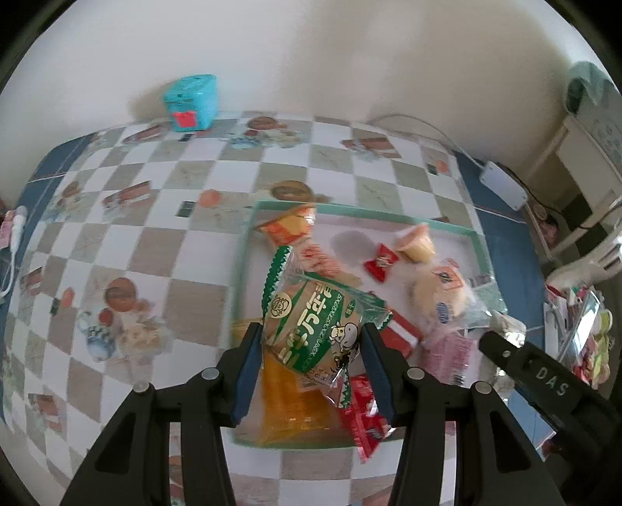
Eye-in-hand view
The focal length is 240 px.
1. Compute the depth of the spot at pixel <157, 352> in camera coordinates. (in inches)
7.5 inches
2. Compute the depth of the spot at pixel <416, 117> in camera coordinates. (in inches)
14.4 inches
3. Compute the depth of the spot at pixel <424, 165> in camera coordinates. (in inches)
14.2 inches
